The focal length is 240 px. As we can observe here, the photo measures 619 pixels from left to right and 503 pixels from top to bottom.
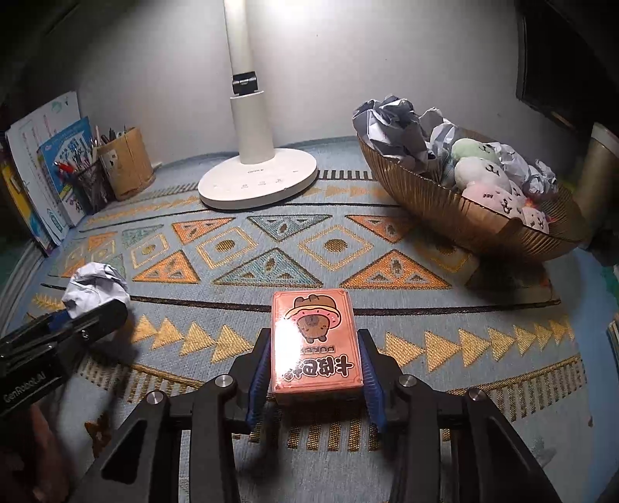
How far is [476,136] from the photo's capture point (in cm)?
24.4

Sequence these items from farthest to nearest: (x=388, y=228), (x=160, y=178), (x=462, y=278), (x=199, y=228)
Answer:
(x=160, y=178), (x=199, y=228), (x=388, y=228), (x=462, y=278)

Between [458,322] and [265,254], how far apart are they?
0.527 ft

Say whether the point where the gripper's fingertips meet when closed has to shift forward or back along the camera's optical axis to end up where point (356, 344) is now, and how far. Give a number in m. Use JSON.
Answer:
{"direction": "back", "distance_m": 0.023}

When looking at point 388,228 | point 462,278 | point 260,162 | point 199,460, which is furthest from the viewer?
point 260,162

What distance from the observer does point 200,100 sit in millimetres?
287

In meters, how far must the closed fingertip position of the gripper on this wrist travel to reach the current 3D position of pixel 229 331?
0.061

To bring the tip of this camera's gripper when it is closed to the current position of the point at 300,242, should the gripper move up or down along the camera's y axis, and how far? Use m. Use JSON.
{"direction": "up", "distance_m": 0.064}

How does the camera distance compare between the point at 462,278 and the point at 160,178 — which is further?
the point at 160,178

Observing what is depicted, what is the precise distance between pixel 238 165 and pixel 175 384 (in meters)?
0.287

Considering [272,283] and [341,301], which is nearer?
[341,301]

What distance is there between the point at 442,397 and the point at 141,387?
177mm

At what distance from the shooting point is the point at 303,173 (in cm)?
26.2

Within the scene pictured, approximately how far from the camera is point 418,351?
0.434 feet

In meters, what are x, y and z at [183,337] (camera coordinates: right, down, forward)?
(-0.092, 0.045, 0.148)

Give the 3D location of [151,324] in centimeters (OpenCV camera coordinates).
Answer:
(-12.8, 3.9, 15.6)

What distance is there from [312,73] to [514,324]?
1.277 ft

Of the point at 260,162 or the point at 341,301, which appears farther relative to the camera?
the point at 260,162

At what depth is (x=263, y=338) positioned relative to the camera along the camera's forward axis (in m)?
0.108

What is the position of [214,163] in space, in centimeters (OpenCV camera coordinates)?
(-17.0, -19.3, 35.7)

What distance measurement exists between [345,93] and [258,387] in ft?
1.233

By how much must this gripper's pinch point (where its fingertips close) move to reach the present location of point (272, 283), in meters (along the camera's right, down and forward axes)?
(-0.031, -0.030, 0.048)

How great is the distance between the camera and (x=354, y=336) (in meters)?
0.109

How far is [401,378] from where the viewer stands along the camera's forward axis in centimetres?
7.6

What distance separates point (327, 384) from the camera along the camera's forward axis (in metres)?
0.094

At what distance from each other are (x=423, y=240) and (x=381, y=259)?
1.97 inches

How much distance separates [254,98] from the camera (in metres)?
0.231
